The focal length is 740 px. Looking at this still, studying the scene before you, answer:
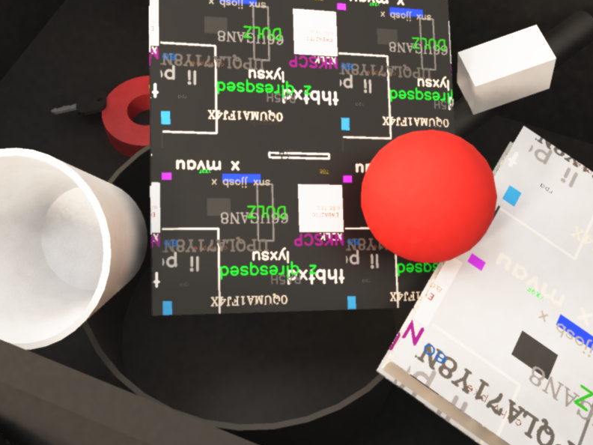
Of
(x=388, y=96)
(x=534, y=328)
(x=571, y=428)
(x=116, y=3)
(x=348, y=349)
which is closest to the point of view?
(x=571, y=428)

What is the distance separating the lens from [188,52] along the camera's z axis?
375 millimetres

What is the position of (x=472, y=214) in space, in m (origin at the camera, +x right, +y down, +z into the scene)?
(0.080, -0.004, 0.337)

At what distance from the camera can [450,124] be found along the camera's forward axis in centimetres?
40.8

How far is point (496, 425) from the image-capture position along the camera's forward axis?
1.099ft

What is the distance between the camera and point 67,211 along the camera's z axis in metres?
0.401

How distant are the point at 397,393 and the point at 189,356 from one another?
0.142 meters

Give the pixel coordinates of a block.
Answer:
(505, 69)

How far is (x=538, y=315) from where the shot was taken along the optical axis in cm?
37.2

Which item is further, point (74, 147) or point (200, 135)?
point (74, 147)

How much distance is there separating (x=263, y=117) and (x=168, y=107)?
0.048 m

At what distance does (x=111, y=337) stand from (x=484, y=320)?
0.238 meters

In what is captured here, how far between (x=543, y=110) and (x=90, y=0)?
41.2cm

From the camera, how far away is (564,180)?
16.68 inches

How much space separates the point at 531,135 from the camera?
17.11 inches

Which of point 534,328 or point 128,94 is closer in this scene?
point 534,328

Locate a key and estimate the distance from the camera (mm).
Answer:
[86,104], 589 mm

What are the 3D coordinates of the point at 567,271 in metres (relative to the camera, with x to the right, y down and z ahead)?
(0.142, 0.026, 0.391)

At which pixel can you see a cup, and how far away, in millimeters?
(59, 246), 403 millimeters

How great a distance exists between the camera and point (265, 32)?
1.268ft
